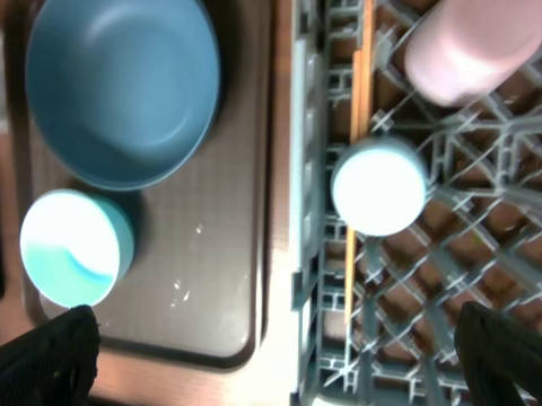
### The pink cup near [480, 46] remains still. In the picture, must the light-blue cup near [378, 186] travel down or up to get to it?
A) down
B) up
B

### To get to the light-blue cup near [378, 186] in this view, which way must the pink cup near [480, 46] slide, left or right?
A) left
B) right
A

